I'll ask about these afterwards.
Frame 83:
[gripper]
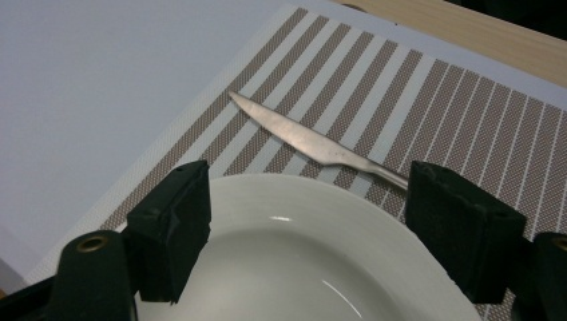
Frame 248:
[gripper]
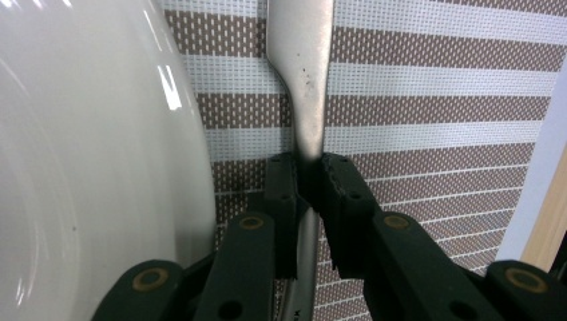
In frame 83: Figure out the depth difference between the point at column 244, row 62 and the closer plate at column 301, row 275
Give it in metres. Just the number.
0.087
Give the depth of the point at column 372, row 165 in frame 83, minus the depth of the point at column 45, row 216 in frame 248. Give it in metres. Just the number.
0.115
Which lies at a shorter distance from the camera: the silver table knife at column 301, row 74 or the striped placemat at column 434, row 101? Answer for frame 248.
silver table knife
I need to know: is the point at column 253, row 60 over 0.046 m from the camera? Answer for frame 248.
yes
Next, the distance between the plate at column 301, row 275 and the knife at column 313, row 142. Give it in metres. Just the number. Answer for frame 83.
0.091
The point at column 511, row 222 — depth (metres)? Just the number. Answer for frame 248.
0.162
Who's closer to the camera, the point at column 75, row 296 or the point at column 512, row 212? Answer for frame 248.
point at column 75, row 296
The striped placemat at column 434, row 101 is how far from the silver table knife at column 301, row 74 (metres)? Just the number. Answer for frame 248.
0.070
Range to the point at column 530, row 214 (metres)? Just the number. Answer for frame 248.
0.165
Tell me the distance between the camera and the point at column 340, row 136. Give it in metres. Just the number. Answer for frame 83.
0.214
